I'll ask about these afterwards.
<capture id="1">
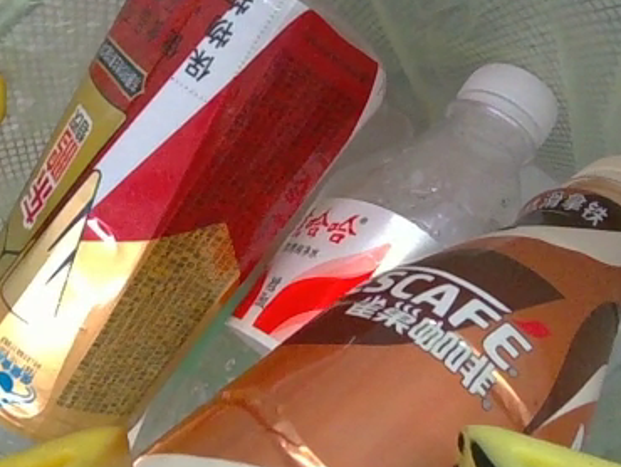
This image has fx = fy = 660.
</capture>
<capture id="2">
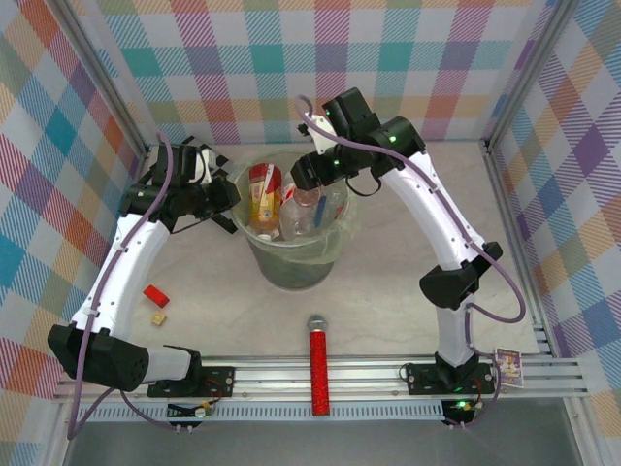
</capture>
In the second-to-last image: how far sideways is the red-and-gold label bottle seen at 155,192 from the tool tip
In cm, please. left 3.2
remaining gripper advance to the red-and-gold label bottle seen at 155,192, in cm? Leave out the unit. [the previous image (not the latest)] 7.7
